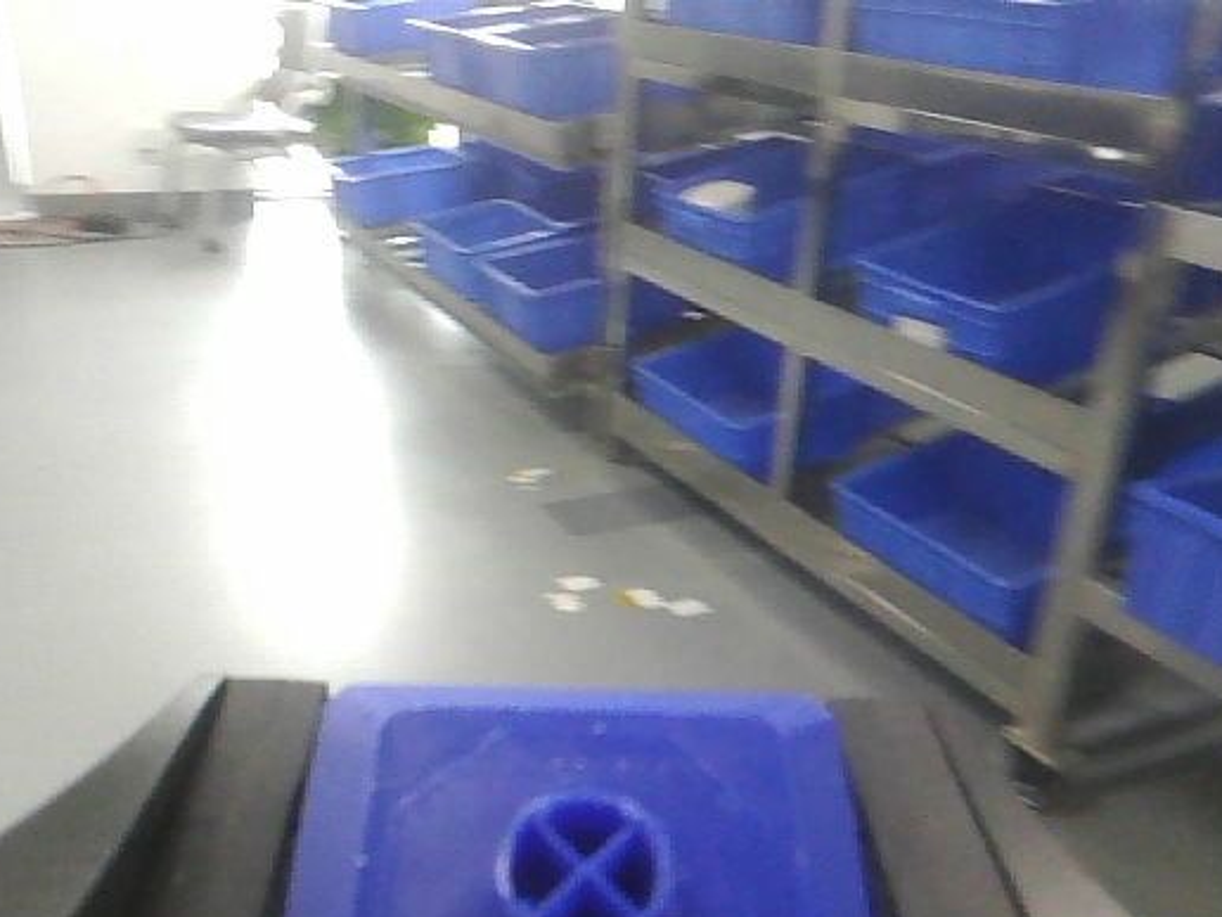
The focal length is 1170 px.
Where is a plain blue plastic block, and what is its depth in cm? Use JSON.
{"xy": [586, 894], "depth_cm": 8.3}
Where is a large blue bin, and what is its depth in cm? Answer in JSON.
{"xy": [714, 389], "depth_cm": 259.3}
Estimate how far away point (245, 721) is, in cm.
10.3
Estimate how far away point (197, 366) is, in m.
3.140
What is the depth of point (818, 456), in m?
2.263
